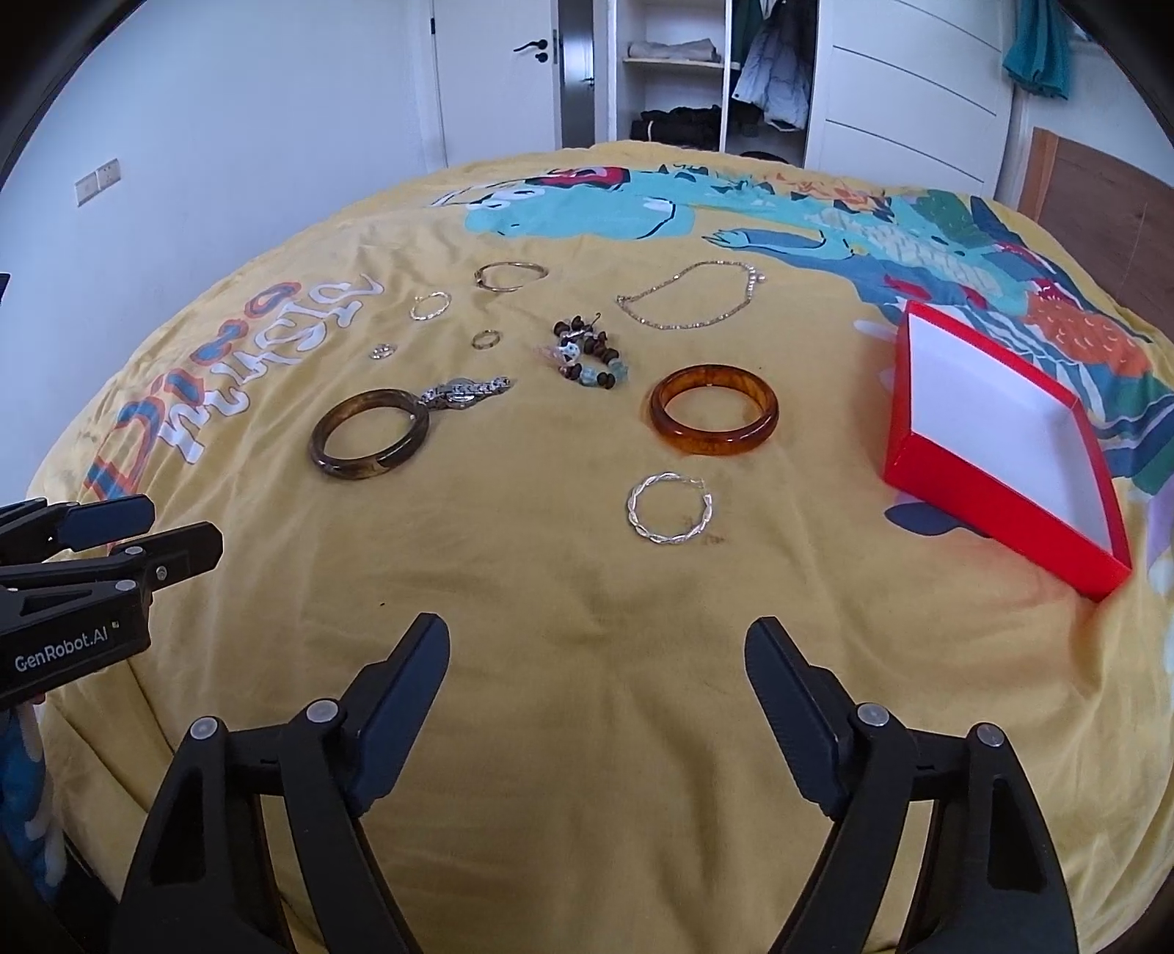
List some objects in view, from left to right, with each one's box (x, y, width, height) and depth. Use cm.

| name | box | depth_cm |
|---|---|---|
| dark brown bangle | [309, 389, 120, 91] | 22.5 |
| small ring | [471, 329, 32, 21] | 30.7 |
| beaded stone bracelet | [542, 313, 86, 77] | 30.2 |
| dark brown bangle | [649, 364, 130, 92] | 23.3 |

